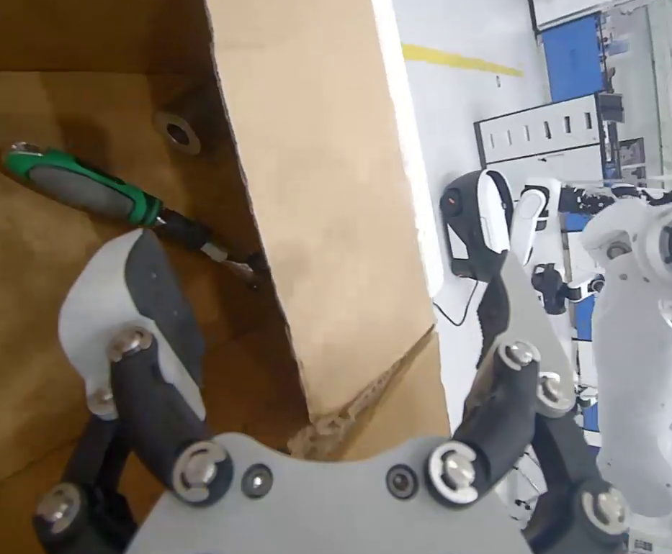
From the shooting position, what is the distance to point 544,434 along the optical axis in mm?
84

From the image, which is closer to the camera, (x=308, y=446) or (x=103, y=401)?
(x=103, y=401)

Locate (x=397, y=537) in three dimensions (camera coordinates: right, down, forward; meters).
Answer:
(0.010, 0.041, 0.057)

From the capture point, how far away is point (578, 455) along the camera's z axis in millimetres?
79

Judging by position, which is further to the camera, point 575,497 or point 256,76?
point 256,76

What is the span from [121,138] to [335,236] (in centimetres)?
17.2

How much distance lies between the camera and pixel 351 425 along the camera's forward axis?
0.19 m

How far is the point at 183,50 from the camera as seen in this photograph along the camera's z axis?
0.673 feet

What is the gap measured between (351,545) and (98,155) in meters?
0.25

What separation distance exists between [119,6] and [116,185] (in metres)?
0.10

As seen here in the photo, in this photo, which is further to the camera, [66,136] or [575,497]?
[66,136]

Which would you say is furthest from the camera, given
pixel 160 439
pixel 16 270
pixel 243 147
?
pixel 16 270

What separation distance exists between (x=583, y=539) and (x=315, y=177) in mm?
152

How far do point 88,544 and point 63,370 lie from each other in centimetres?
18.3

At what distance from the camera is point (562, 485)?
0.08 metres

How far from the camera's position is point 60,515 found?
7.1 cm

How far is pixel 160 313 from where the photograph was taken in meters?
0.09

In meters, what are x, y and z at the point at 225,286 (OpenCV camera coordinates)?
(-0.094, 0.008, 0.296)

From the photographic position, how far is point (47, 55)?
168 mm

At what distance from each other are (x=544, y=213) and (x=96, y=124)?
2269mm

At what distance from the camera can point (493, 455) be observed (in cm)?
6.8

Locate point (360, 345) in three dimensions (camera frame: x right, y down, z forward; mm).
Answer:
(14, 38, 196)

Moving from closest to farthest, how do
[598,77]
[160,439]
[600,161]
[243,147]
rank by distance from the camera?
[160,439], [243,147], [600,161], [598,77]
